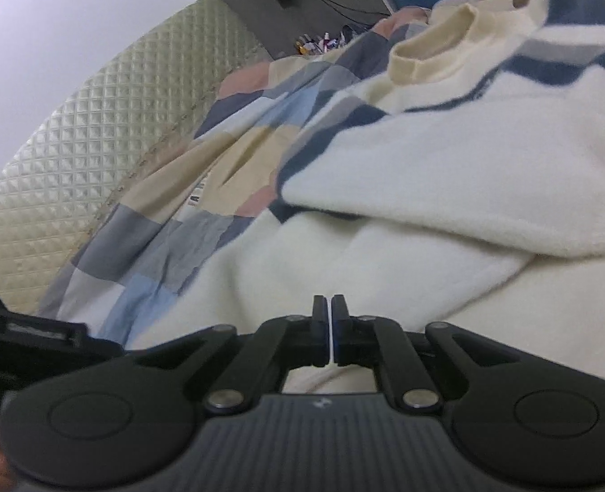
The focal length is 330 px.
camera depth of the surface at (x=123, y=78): 920 mm
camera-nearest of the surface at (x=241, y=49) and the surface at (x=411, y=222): The surface at (x=411, y=222)
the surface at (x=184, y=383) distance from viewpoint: 62 mm
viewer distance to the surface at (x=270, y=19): 1351 mm
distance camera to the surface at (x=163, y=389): 58 mm
